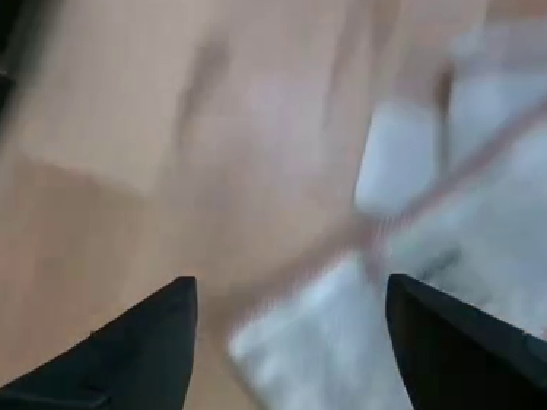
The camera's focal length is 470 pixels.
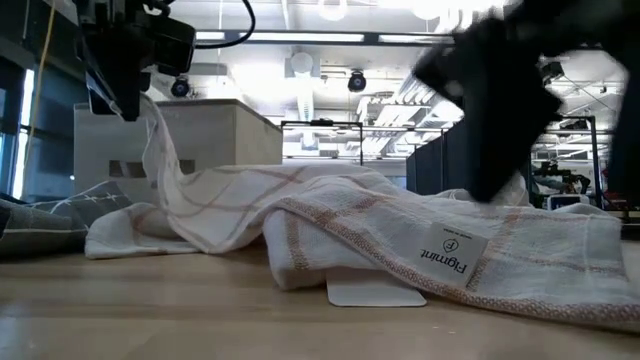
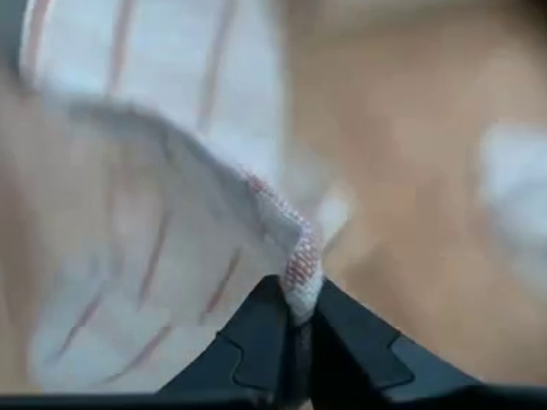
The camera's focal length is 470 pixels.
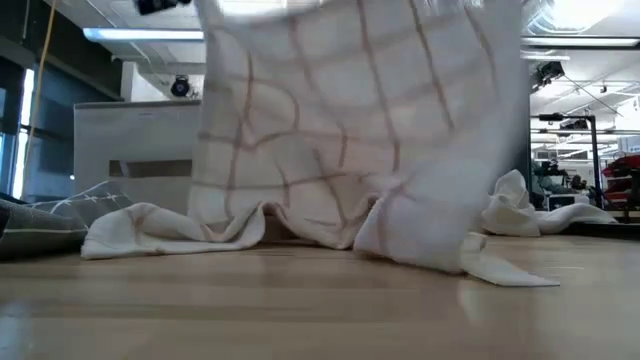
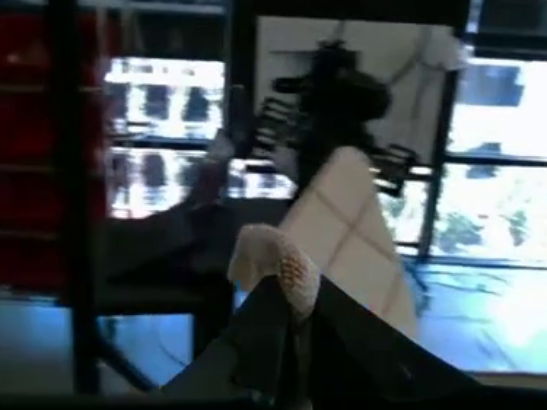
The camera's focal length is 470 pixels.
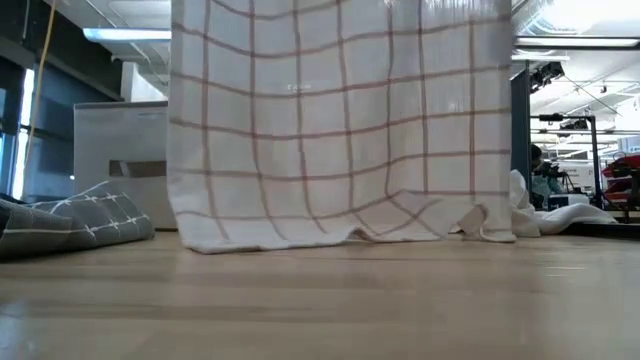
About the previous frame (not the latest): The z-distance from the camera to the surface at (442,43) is 3.012 metres.
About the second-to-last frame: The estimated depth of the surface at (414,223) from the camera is 3.446 metres.
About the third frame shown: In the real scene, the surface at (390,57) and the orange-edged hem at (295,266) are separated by 0.447 metres, point to point.
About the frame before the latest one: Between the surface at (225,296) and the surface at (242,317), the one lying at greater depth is the surface at (225,296).
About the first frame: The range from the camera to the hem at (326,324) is 0.140 metres.
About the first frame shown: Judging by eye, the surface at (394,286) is 0.101 metres from the camera.
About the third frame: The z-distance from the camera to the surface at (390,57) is 0.495 metres.
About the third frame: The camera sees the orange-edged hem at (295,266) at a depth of 0.095 metres.
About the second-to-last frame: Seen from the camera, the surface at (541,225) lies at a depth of 3.427 metres.
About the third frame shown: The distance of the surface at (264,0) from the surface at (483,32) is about 0.236 metres.
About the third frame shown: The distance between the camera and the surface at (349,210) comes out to 0.426 metres.
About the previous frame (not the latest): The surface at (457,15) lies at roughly 3.010 metres from the camera.
